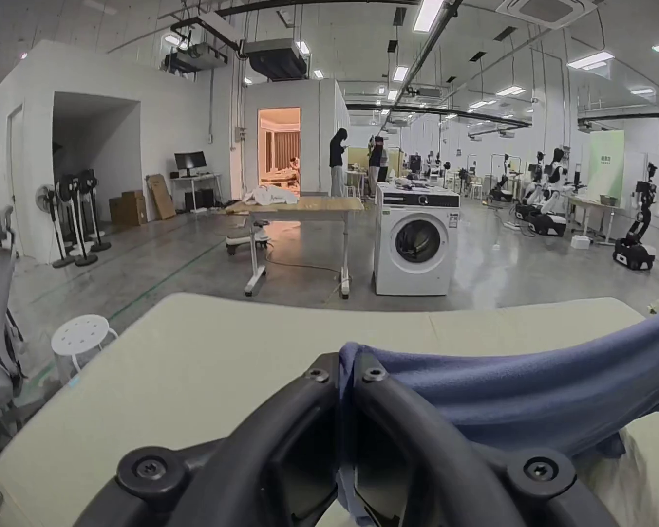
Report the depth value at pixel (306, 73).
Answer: It's 5735 mm away.
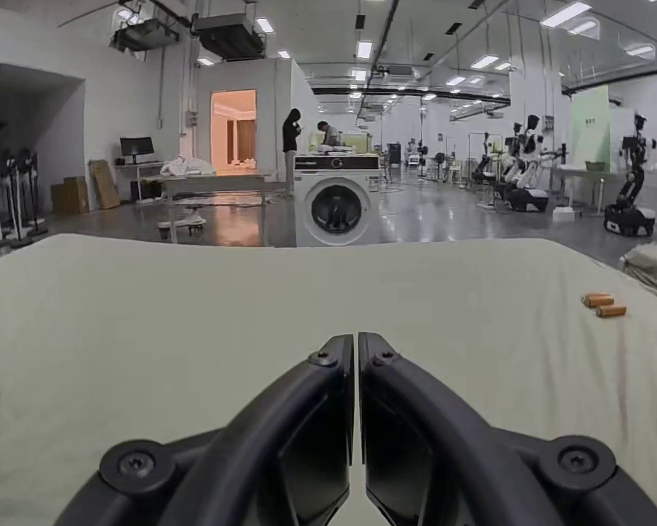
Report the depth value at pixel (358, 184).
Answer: It's 2031 mm away.
